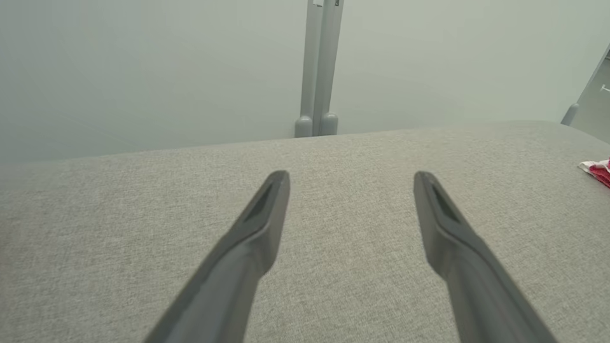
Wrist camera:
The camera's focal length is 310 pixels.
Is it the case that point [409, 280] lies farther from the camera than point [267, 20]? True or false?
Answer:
false
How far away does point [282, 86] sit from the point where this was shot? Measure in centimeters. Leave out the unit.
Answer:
62.9
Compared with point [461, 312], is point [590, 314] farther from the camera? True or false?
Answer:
true
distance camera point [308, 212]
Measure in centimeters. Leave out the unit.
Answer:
25.0
